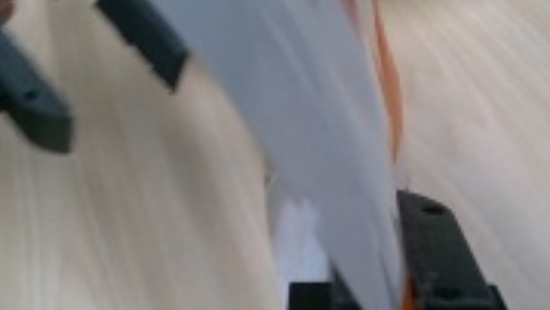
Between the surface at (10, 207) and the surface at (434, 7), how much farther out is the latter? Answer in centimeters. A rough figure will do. 5 centimetres
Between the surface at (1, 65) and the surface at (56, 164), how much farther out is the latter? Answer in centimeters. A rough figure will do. 14 centimetres
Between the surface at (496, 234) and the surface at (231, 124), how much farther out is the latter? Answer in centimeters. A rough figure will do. 7 centimetres
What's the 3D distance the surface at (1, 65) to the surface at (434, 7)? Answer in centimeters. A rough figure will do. 24 centimetres
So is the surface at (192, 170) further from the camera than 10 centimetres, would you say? Yes
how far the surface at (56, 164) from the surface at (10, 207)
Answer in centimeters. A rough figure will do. 3 centimetres
